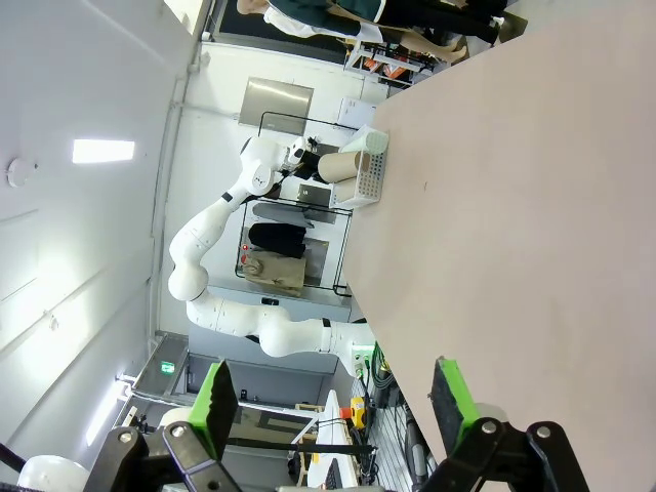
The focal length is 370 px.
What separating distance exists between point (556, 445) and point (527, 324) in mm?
308

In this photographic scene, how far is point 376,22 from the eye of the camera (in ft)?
5.551

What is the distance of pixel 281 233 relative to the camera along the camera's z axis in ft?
13.976

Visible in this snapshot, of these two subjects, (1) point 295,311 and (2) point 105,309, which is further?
(1) point 295,311

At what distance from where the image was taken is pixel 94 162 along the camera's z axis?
2210 mm

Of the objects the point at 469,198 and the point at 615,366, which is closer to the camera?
the point at 615,366

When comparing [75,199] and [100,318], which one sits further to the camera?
[100,318]

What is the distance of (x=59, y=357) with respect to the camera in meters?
2.071

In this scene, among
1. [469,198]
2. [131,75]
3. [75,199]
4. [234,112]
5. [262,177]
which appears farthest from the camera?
[234,112]

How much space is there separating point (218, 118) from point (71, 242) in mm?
2293

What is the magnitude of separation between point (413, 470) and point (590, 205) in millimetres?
669

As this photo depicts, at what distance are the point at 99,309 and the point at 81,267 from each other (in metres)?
0.560

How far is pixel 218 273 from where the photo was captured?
4.397m

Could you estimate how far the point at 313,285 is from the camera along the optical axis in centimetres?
459.4

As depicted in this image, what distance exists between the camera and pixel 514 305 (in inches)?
14.85

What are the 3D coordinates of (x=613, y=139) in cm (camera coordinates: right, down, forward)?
(25.2, -10.6, 25.2)

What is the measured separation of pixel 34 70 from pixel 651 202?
2231 mm

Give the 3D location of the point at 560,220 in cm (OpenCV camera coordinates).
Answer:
(22.9, -3.8, 32.2)

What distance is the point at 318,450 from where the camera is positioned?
83.8cm

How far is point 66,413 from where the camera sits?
216.3 centimetres

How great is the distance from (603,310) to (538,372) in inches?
3.85

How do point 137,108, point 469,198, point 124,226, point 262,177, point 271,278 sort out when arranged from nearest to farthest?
point 469,198, point 262,177, point 137,108, point 124,226, point 271,278

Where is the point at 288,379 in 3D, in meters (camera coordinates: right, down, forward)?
(-0.582, 1.669, 4.983)
